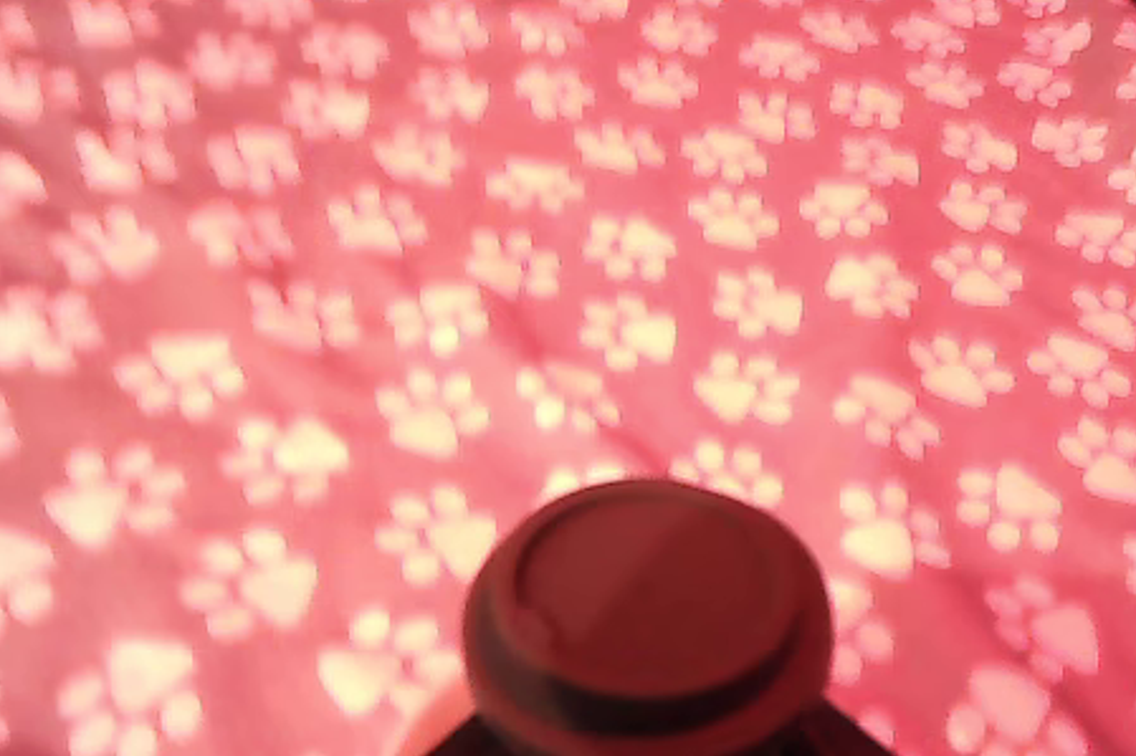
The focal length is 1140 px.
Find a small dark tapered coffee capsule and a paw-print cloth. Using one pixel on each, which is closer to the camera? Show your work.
Small dark tapered coffee capsule: at (643, 625), depth ~ 9.9 cm
Paw-print cloth: at (413, 195), depth ~ 40.0 cm
Compare the depths: 9.9 < 40.0
Answer: small dark tapered coffee capsule
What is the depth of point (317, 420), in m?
0.33
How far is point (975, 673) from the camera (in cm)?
29.6
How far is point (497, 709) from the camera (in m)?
0.10
